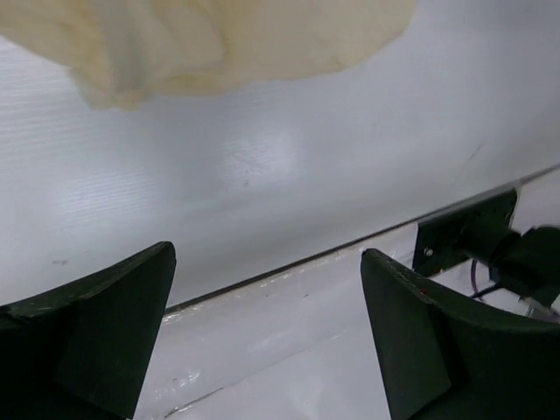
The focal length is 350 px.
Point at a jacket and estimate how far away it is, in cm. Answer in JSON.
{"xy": [227, 39], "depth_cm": 25.3}
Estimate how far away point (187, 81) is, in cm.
25.3
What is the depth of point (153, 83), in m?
0.244
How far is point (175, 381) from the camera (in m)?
0.374
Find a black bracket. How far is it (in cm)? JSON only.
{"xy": [464, 233], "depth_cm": 48.4}
